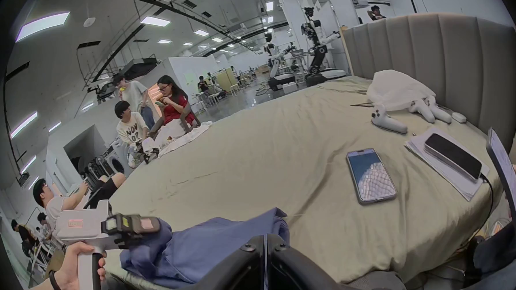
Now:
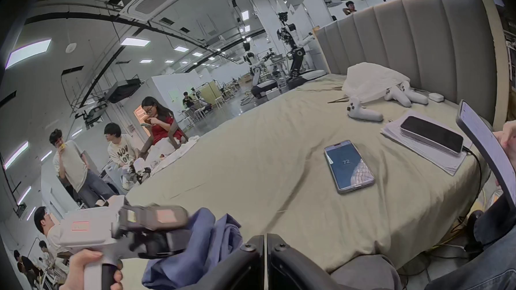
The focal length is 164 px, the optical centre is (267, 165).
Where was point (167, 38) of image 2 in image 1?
[188, 21]
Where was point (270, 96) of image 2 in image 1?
[287, 90]
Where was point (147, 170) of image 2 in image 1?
[155, 151]
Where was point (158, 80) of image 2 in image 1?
[175, 62]
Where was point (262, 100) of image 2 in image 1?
[278, 93]
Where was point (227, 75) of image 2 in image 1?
[244, 64]
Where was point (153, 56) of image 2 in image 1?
[172, 37]
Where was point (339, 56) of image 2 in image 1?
[365, 59]
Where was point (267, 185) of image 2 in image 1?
[285, 185]
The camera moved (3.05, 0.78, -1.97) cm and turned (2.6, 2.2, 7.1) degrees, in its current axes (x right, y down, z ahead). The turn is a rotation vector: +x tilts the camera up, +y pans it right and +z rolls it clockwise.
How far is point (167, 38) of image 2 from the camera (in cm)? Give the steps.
Same point in image 1: (188, 21)
Lens distortion: too large to triangulate
Estimated depth ≈ 466.3 cm
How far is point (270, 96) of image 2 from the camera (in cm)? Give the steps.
Same point in image 1: (287, 90)
Lens distortion: too large to triangulate
Estimated depth ≈ 345.4 cm
